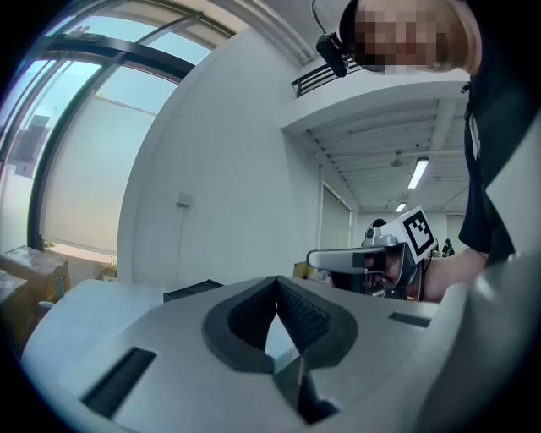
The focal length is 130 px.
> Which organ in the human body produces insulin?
The pancreas
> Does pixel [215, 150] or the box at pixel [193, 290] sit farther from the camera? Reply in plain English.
Pixel [215, 150] is further.
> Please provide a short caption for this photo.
A fisheye view past dark gripper fingers shows a person in dark clothing holding a device in a bright, white-walled room.
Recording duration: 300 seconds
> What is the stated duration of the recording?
The stated duration of the recording is 300 seconds.
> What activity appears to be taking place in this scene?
Operating or demonstrating hand-held grippers
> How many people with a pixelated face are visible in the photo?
One person
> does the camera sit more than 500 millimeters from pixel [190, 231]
Yes
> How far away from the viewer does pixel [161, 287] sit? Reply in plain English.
478 millimeters.
